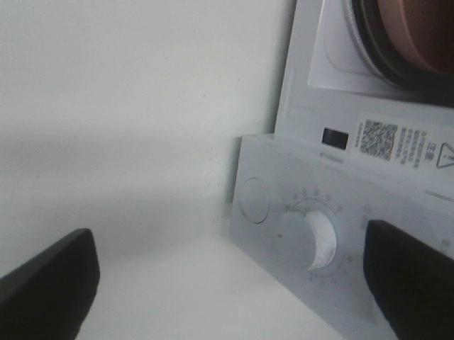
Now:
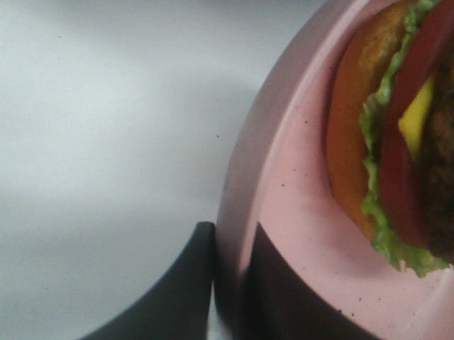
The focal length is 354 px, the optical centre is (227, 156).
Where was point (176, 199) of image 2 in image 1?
[143, 79]
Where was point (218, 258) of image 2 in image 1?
on the gripper
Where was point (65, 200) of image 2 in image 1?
[16, 83]
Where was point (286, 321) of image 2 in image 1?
on the gripper
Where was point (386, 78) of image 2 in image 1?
out of view
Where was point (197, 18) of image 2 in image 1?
out of view
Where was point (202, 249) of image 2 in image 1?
on the gripper
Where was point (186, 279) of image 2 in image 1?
on the gripper
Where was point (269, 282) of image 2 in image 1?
on the gripper
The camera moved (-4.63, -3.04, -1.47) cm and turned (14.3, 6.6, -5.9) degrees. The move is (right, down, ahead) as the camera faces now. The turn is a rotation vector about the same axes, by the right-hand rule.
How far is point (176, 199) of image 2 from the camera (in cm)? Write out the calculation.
Match in image 1: (143, 79)
Lens distortion: small
Without the rotation = (143, 79) rotated by (-14.3, -6.6, 5.9) degrees = (105, 157)
Disparity in x = 105 - 176 = -71 px
Pixels from centre = 105 - 227 = -122 px
Depth = (focal length * move right - pixels from centre * move ahead) / disparity = (354 * (-4.63) - (-122) * (-1.47)) / (-71) = (-1639.02 - 179.34) / (-71) = -1818.36 / (-71) = 25.6 cm
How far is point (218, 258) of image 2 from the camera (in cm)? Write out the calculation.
Match in image 1: it moves with the camera, so can't triangulate
Depth ~ 9.6 cm
